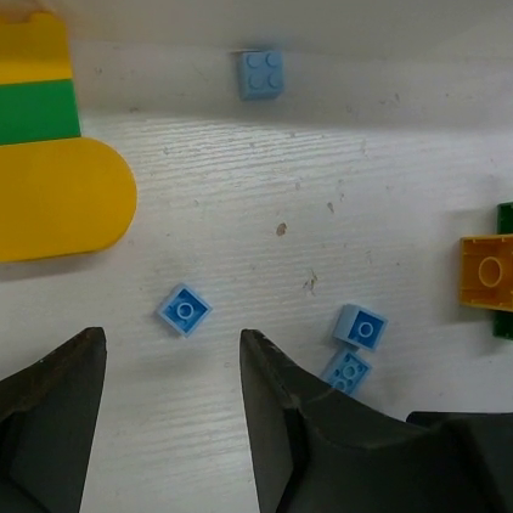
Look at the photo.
> how much distance between gripper fingers and the tiny light blue brick located at <360, 328>
91 millimetres
> how much left or right till im lined up with the green block located at <28, 111>
Left 49 millimetres
